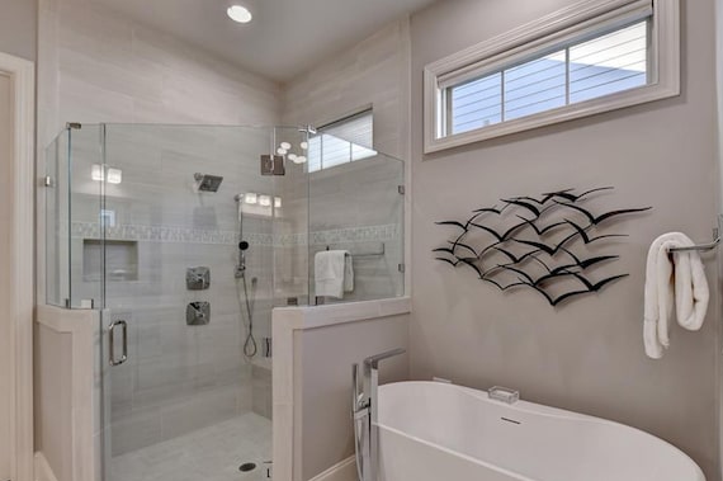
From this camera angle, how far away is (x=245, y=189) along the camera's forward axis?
2.58 meters

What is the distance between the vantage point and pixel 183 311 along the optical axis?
2647mm

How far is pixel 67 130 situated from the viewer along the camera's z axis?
6.94ft

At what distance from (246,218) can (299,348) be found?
1150mm

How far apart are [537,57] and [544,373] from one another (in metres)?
1.73

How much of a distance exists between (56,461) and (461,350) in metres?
2.27

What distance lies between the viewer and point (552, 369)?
2.01 metres

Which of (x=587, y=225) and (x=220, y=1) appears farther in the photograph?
(x=220, y=1)

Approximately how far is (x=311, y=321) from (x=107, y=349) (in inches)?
43.6

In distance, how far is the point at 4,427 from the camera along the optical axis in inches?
84.9

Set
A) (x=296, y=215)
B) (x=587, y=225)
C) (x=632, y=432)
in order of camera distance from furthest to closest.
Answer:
1. (x=296, y=215)
2. (x=587, y=225)
3. (x=632, y=432)

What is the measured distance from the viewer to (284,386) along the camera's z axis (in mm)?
1854

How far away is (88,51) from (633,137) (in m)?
3.15

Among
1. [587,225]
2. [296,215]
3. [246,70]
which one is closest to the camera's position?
[587,225]

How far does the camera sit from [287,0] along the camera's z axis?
251 centimetres

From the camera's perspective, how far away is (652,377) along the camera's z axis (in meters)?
1.74

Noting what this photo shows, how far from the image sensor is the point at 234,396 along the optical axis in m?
2.67

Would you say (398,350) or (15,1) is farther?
(15,1)

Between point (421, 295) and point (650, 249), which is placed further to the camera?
point (421, 295)

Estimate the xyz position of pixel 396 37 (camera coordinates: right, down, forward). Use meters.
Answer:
(0.24, -1.42, 2.74)

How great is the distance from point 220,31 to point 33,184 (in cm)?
159

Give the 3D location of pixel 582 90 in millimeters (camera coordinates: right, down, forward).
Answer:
(1136, -767, 2023)

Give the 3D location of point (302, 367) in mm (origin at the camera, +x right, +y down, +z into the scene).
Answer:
(-289, 621, 1864)
